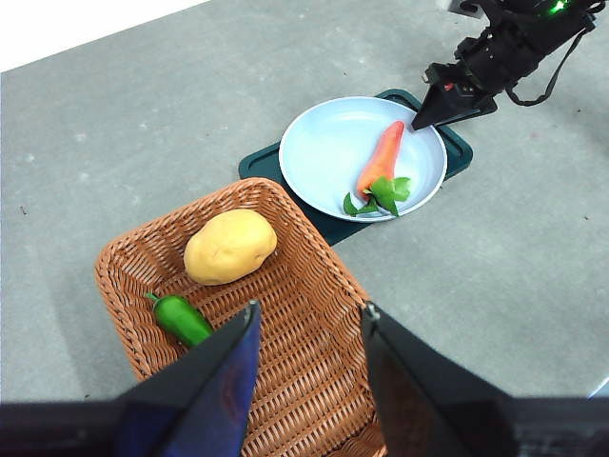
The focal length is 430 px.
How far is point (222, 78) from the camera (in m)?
0.652
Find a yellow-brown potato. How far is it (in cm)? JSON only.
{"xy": [229, 247], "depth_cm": 40.5}
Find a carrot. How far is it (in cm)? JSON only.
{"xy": [381, 159], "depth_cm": 50.8}
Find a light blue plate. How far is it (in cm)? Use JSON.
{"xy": [324, 151], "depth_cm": 56.0}
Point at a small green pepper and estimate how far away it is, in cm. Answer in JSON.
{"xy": [181, 318], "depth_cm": 39.4}
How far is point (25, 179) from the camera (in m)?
0.545
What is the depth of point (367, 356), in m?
0.121
